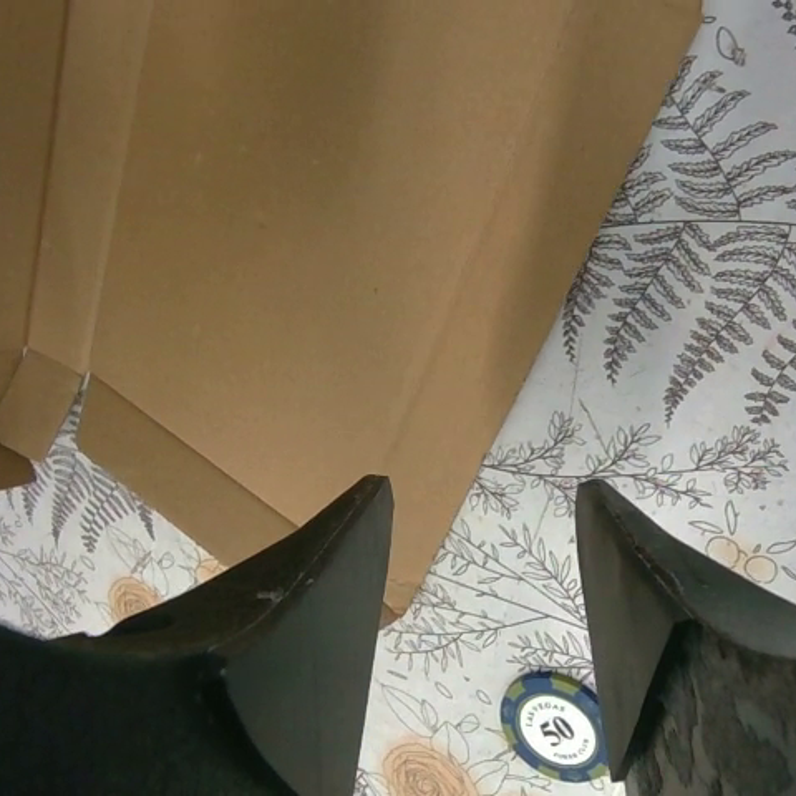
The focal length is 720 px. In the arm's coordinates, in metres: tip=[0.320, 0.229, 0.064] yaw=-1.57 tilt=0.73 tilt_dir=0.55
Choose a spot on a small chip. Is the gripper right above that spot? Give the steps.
Small chip: pixel (553, 723)
Going straight down, the gripper lands at: (575, 417)
Gap right in the picture ≈ -0.004 m
Gap up in the picture ≈ -0.104 m
Picture right, in the arm's axes = (cos(yaw), sin(yaw)) = (cos(-1.57), sin(-1.57)) = (0.001, -1.000)
Picture up, in the arm's axes = (-sin(yaw), cos(yaw)) = (1.000, 0.001)
Move = gap right * picture right + gap up * picture up = -0.004 * (0.001, -1.000) + (-0.104) * (1.000, 0.001) = (-0.104, 0.004) m
Goal = tip + move = (0.320, 0.229) + (-0.104, 0.004) = (0.216, 0.233) m
Distance to move = sqrt((-0.104)^2 + 0.004^2) = 0.104 m
Lined up (within 0.02 m)? 0.104 >= 0.02, so no
